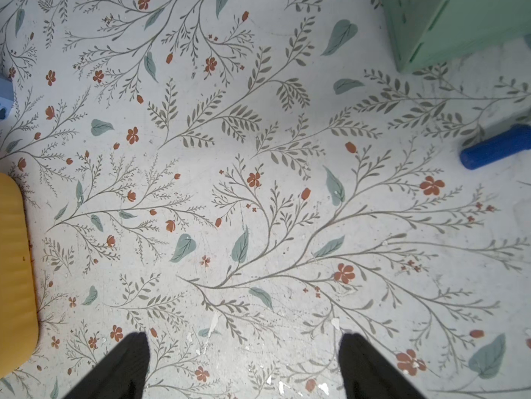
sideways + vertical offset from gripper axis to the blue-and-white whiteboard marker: Approximately 6.3 inches to the right and 1.3 inches up.
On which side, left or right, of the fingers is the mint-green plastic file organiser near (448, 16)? I'm going with right.
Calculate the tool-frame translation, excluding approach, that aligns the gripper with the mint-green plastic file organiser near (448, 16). Aligning the claw with the mint-green plastic file organiser near (448, 16) in the end effector's frame takes 4.4 inches to the right and 4.3 inches up.
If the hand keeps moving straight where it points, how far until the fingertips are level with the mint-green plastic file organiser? The mint-green plastic file organiser: 4.2 inches.
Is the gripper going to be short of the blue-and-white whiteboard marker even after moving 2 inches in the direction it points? Yes
